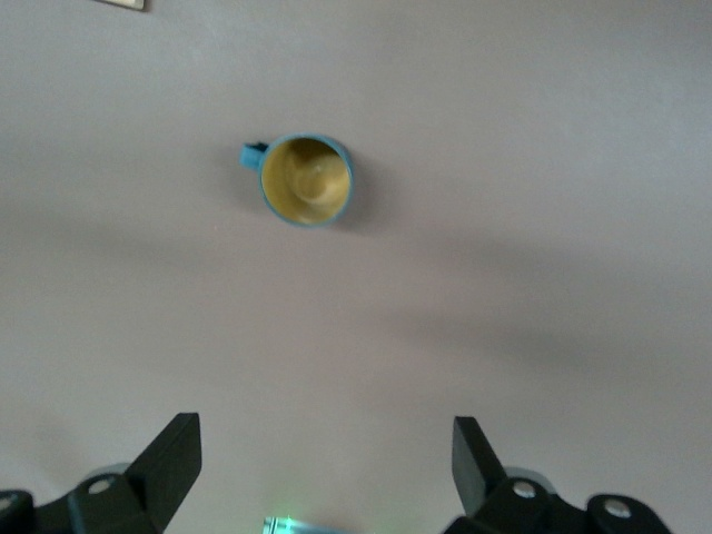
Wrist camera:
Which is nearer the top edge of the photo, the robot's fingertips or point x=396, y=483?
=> the robot's fingertips
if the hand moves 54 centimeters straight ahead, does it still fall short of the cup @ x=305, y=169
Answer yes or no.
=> no
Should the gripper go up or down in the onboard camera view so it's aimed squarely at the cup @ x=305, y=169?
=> up
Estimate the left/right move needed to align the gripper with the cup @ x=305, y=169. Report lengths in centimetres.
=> 4.4 left
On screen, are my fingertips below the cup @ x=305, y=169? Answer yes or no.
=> yes
